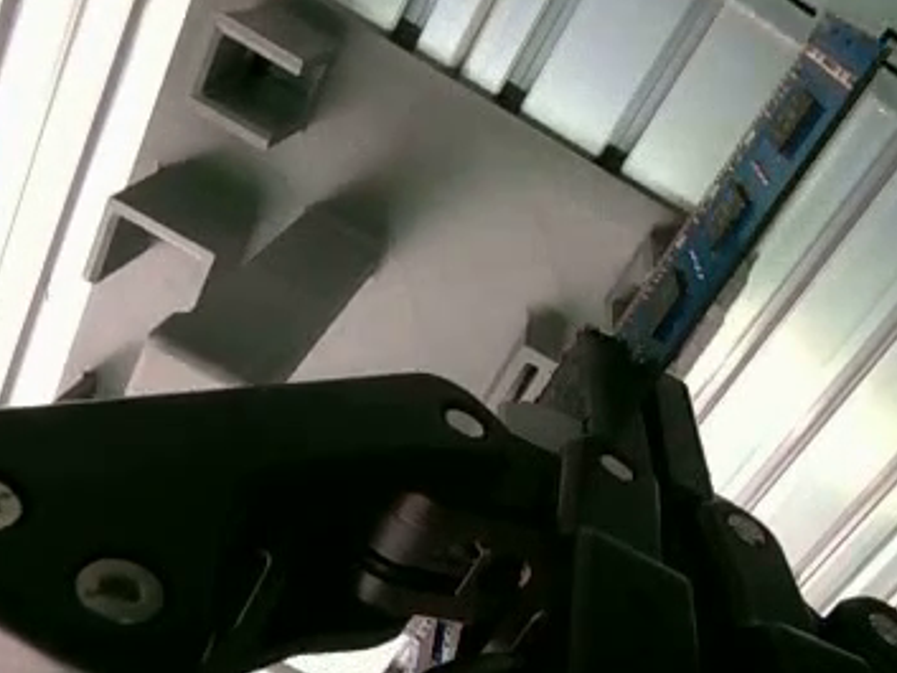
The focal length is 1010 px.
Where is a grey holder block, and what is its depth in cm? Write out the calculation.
Location: (265, 64)
Edges: (208, 48), (317, 91)
Apparent size = √((317 - 208)² + (91 - 48)²) = 117 px
Real size ≈ 3.7 cm
Depth = focal length · real size / apparent size = 1010 · 3.7 / 117 = 31.9 cm
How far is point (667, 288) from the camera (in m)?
0.16
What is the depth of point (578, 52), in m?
0.33
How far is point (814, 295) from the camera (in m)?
0.36
